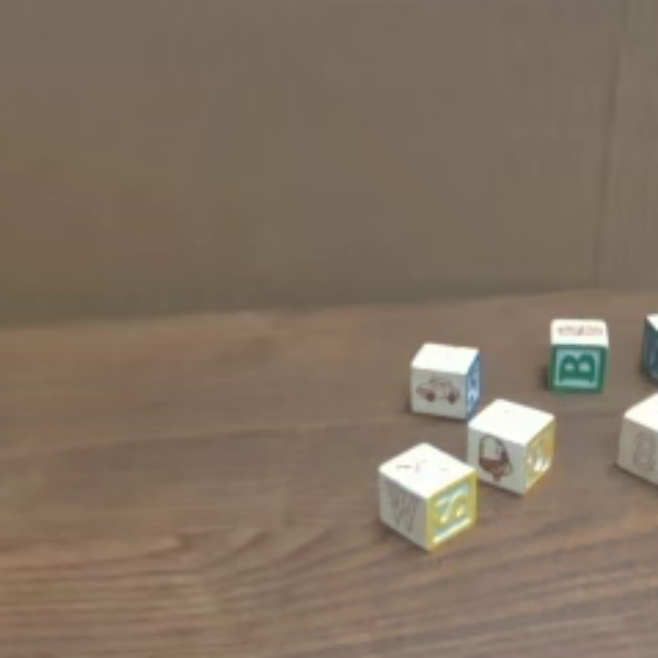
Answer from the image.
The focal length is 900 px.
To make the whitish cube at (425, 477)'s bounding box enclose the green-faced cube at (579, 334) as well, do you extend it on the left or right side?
right
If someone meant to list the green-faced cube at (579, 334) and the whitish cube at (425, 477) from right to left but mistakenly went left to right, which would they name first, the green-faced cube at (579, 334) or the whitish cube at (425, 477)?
the whitish cube
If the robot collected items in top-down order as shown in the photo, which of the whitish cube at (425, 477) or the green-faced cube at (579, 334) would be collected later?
the whitish cube
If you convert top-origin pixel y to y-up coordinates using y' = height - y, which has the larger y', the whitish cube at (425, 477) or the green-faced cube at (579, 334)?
the green-faced cube
